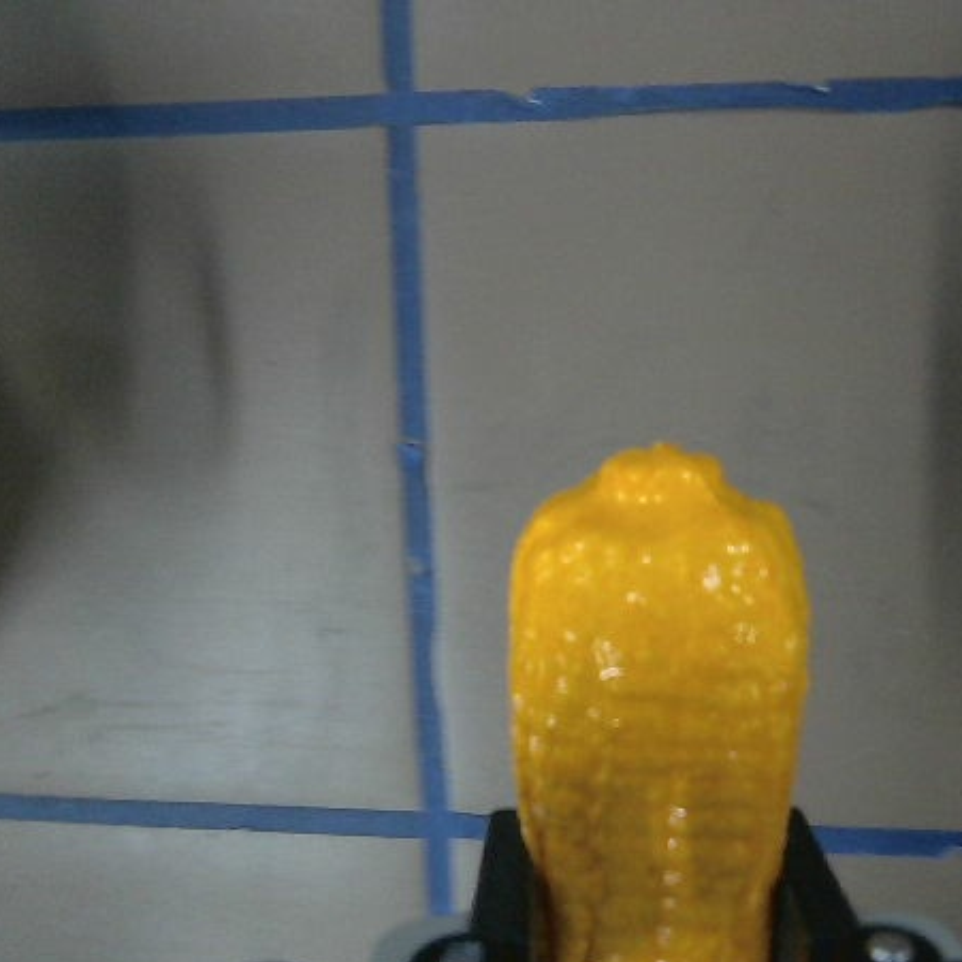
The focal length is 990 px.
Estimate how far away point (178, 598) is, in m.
0.339
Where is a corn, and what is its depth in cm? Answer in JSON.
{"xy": [660, 606], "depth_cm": 12.8}
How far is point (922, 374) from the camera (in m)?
0.304
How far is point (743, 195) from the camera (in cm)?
30.1
